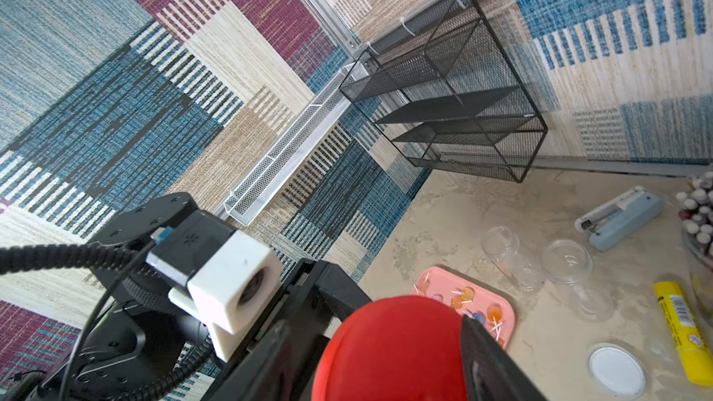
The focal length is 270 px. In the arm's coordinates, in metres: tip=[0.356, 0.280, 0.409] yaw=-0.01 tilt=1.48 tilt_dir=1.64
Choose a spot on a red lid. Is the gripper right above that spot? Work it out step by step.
Red lid: pixel (388, 372)
Going straight down, the gripper lands at: (378, 338)
Gap right in the picture ≈ 0.002 m
Gap up in the picture ≈ -0.011 m
Picture right, in the arm's axes = (cos(yaw), sin(yaw)) = (cos(-0.01), sin(-0.01)) = (1.000, -0.010)
Picture up, in the arm's axes = (-sin(yaw), cos(yaw)) = (0.010, 1.000)
Move = gap right · picture right + gap up · picture up = 0.002 · (1.000, -0.010) + (-0.011) · (0.010, 1.000) = (0.002, -0.011) m
Goal = tip + move = (0.356, 0.280) + (0.002, -0.011) = (0.358, 0.269) m
Distance to move = √(0.002² + (-0.011)²) = 0.011 m
Lined up (within 0.02 m)? 0.011 < 0.02, so yes
